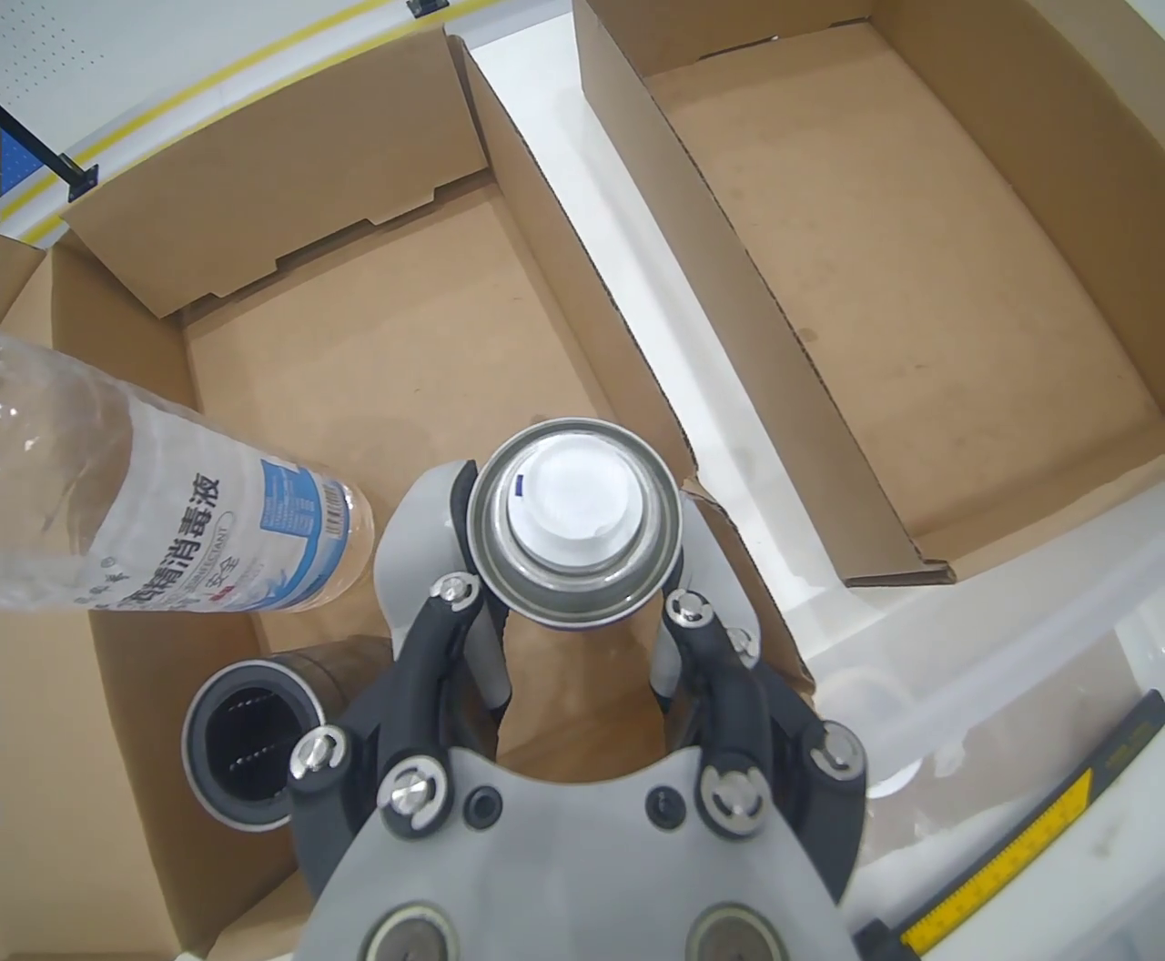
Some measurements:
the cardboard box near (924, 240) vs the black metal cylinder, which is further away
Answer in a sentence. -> The cardboard box is the more distant one.
